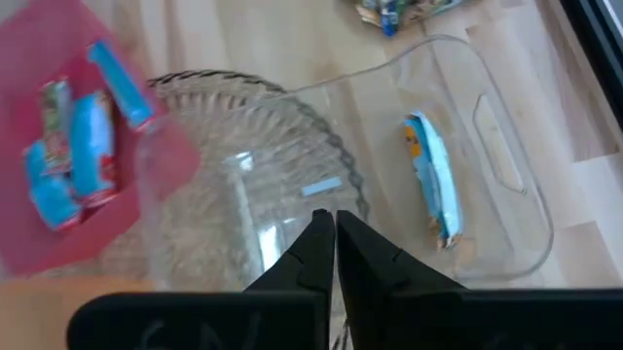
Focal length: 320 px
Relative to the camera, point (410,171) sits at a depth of 311 mm.
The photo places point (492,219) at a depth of 292 mm.
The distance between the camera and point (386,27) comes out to 332 mm.
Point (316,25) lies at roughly 355 mm from the camera.
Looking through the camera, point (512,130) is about 305 mm away.
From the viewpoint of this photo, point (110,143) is 343 mm away.
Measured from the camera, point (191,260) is 321 mm away.
